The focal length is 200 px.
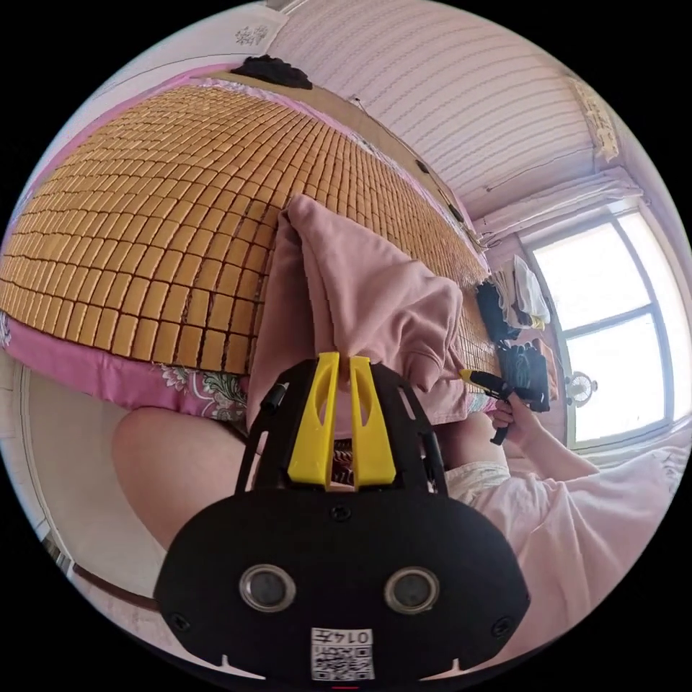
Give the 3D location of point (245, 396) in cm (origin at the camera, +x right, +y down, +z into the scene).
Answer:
(-11.2, 4.6, 20.2)

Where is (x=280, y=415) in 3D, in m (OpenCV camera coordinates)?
(-0.028, 0.025, 0.080)

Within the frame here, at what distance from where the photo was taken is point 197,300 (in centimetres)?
17.3

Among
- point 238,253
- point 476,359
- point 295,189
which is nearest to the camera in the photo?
point 238,253

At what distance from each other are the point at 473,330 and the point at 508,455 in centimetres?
163.0

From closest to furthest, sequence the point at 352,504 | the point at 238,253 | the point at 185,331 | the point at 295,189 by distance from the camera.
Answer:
the point at 352,504 → the point at 185,331 → the point at 238,253 → the point at 295,189

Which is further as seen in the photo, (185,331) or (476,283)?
(476,283)

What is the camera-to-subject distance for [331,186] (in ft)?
1.131

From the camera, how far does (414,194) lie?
2.213ft

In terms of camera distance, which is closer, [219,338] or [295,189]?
[219,338]

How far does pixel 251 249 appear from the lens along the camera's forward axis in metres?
0.219

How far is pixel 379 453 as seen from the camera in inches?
2.68

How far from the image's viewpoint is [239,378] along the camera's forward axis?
19.4 cm

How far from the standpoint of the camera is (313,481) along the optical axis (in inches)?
2.34

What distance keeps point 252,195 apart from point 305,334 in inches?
9.21

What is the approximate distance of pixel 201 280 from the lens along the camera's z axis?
0.177m

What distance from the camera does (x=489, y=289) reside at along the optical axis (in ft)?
2.526

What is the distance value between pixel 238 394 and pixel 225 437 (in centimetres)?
5.0

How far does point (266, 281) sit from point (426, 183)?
4.234ft

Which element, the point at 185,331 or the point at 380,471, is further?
the point at 185,331

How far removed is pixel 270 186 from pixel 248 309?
22.9 cm

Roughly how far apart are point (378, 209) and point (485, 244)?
1.244 metres

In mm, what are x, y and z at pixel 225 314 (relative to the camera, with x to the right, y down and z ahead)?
(-128, -42, 189)
